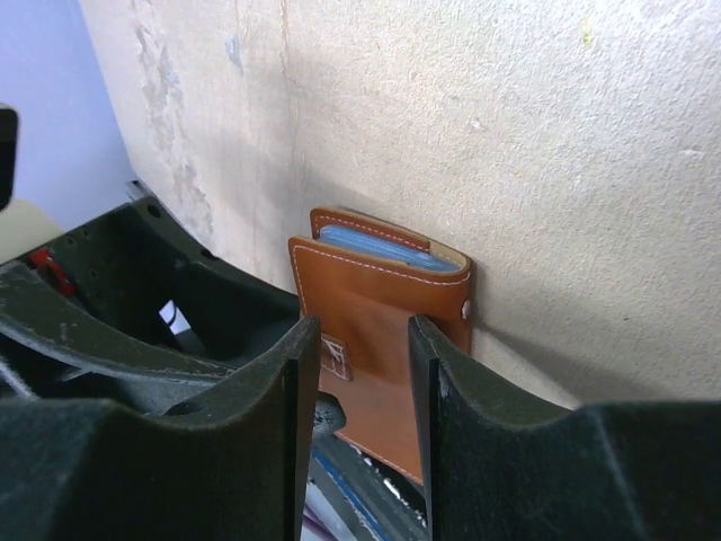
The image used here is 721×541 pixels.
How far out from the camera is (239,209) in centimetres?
28.8

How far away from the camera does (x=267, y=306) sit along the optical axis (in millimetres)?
209

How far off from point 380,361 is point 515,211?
3.18 inches

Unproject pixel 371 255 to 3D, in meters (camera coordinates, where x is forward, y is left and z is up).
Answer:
(0.154, -0.001, 0.007)

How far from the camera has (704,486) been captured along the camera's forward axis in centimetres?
3.0

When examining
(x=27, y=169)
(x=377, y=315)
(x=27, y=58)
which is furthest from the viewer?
(x=27, y=169)

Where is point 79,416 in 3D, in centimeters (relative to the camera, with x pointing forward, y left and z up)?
(3.4, 2.2, -1.1)

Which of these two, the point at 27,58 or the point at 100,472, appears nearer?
the point at 100,472

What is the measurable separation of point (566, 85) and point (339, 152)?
0.315ft

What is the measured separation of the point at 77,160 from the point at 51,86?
81mm

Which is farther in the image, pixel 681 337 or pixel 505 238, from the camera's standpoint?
pixel 505 238

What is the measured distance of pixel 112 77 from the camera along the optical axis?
16.98 inches

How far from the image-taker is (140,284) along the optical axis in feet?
0.662

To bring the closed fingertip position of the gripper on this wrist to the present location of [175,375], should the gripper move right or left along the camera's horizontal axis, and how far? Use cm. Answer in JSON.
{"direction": "left", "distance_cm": 6.2}

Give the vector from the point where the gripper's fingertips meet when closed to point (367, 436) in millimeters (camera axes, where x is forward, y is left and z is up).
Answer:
(50, -1, -57)

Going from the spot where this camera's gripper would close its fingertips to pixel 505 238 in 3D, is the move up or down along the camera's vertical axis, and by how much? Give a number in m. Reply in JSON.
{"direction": "up", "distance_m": 0.027}

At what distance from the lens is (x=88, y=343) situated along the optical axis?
0.452 ft

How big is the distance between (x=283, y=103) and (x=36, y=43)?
412 millimetres

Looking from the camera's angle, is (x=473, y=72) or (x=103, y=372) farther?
(x=103, y=372)

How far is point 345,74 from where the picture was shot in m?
0.154

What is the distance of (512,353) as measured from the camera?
0.465ft

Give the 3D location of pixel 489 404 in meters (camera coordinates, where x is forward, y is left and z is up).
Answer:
(0.075, -0.021, -0.022)

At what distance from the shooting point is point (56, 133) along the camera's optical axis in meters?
0.482

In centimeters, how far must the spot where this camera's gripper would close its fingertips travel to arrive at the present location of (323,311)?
3.6

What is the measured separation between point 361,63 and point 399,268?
2.72 inches

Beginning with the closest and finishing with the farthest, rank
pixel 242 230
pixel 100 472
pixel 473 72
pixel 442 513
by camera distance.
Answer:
1. pixel 100 472
2. pixel 442 513
3. pixel 473 72
4. pixel 242 230

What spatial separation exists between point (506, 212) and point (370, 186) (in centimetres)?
6.1
